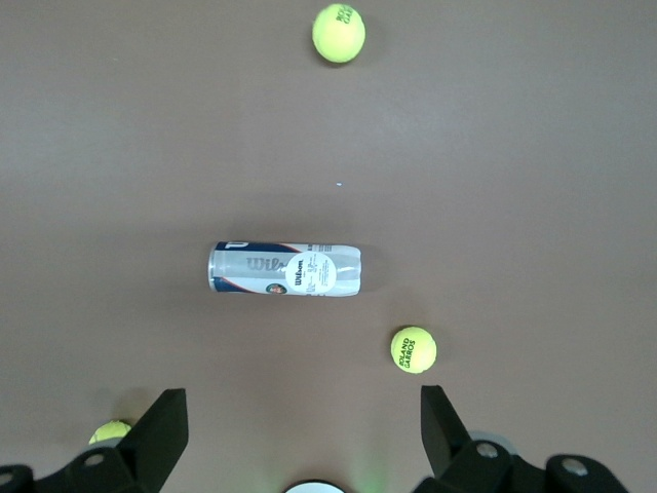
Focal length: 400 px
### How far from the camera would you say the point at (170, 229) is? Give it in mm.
609mm

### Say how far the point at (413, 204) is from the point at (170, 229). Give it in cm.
37.1cm

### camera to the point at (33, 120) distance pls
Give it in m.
0.579m

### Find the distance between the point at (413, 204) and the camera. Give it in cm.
59.4cm

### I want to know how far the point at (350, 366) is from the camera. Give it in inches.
25.6in

